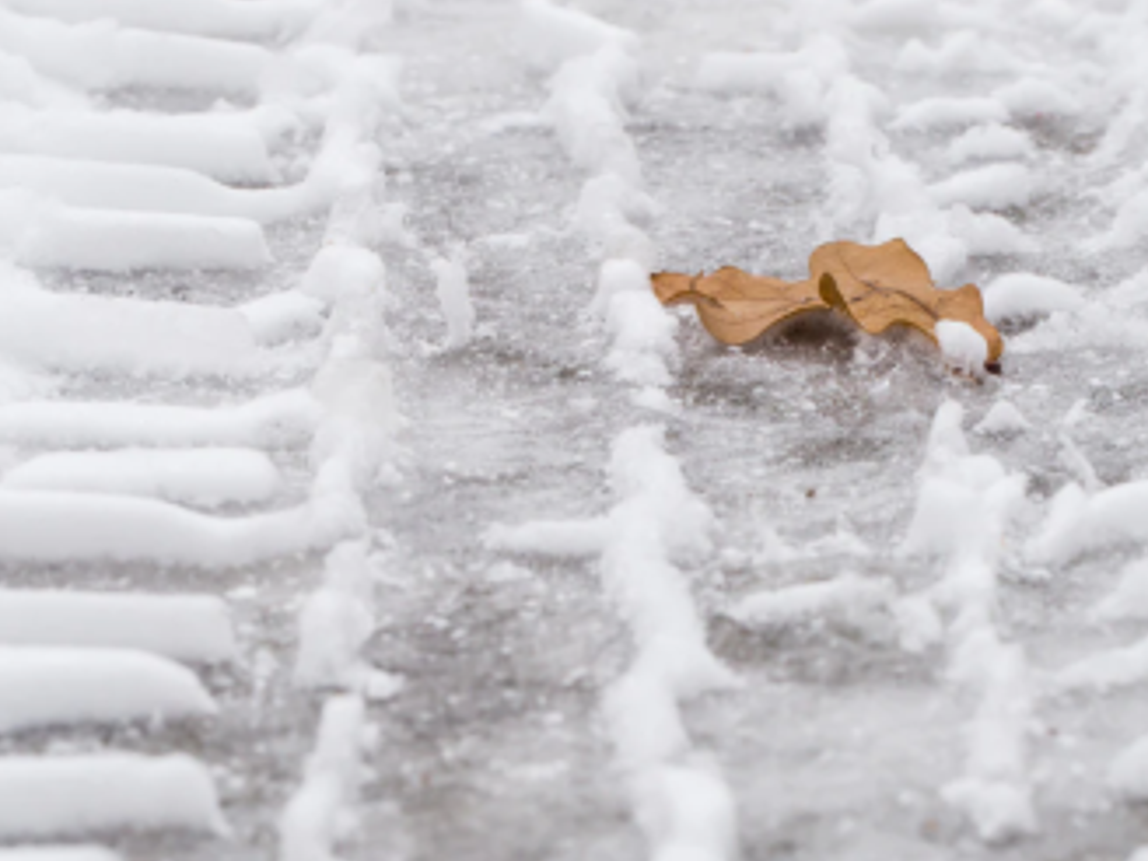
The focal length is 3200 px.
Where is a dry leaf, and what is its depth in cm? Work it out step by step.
Position in the image: (834, 288)
Endpoints: (656, 292), (981, 299)
Apparent size = √((981 - 656)² + (299 - 292)²) = 325 px
Physical size ≈ 5.8 cm
Distance from the camera = focal length · physical size / apparent size = 3200 · 5.8 / 325 = 57.1 cm
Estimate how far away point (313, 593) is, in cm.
50.1
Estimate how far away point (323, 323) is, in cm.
56.5
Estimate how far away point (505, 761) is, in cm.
47.2
